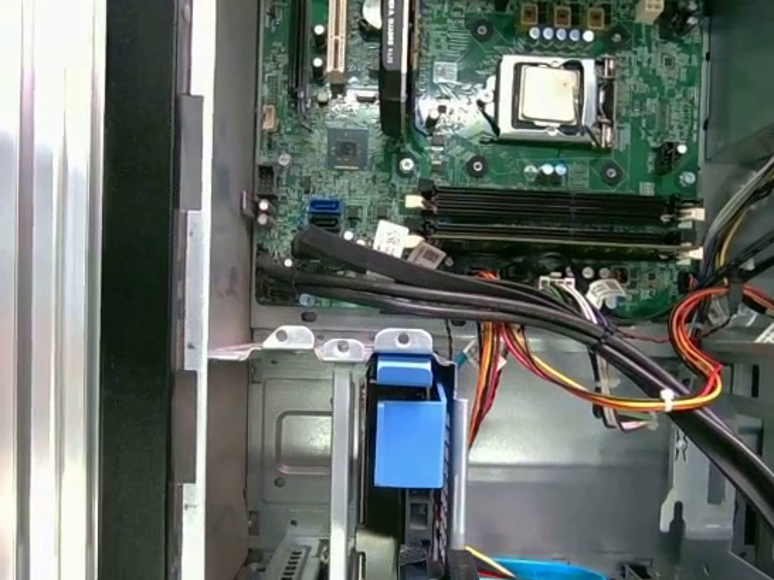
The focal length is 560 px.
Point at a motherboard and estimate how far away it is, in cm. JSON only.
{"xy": [512, 138], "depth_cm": 30.5}
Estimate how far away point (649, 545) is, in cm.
33.2
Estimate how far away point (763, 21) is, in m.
0.273
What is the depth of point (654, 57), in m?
0.309
